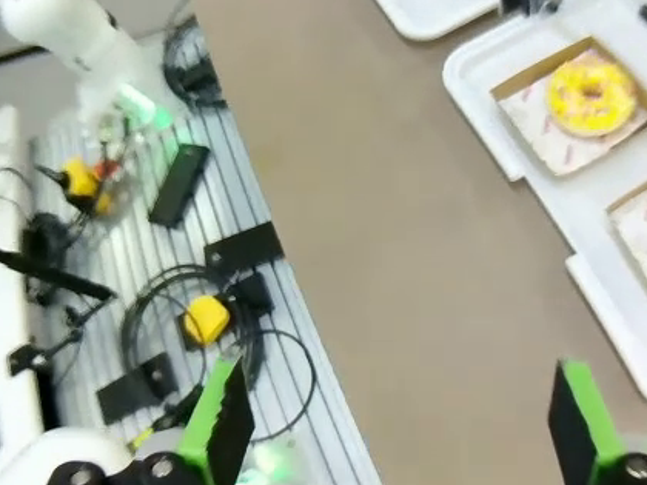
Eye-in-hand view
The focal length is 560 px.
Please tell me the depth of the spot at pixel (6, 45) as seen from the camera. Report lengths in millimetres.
2943mm.
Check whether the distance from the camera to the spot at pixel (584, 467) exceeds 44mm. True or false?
True.
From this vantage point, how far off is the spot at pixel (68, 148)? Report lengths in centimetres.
107.4cm.
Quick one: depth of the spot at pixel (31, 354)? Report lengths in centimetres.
83.6cm.
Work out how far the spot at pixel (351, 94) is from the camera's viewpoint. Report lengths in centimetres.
67.0cm.
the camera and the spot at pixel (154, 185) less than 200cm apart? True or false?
True.
